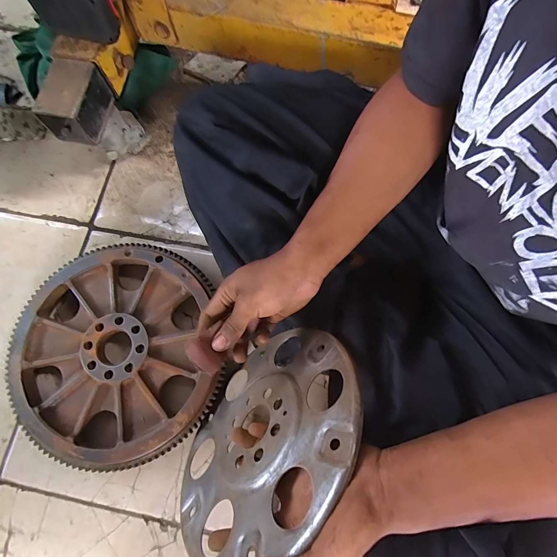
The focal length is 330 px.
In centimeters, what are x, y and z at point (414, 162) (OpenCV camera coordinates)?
(14.1, -12.0, 34.0)

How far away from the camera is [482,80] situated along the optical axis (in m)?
0.242

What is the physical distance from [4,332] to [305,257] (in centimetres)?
53.2

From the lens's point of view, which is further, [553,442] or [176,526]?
[176,526]

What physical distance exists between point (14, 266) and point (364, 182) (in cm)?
58.6

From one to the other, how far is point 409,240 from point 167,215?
410mm

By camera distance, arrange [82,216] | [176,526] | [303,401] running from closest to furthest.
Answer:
1. [303,401]
2. [176,526]
3. [82,216]

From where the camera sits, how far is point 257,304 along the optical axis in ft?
1.070

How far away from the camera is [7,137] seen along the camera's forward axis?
1.777ft

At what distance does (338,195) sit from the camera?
0.339m

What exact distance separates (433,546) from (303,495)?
11.0cm

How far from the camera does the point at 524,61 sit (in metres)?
0.220

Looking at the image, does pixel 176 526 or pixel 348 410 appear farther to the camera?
pixel 176 526

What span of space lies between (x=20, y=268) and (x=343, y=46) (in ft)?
2.051

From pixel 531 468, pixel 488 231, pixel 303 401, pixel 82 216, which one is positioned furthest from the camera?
pixel 82 216

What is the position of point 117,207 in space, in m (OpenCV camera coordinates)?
(-0.289, -0.127, 0.588)

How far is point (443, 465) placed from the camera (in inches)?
10.25

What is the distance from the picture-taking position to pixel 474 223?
0.322 m

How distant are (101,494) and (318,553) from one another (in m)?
0.376

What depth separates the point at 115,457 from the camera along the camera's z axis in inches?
17.11

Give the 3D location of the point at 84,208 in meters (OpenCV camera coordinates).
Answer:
(-0.347, -0.124, 0.586)

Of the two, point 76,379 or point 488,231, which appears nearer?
point 488,231

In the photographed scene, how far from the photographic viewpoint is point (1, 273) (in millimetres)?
554
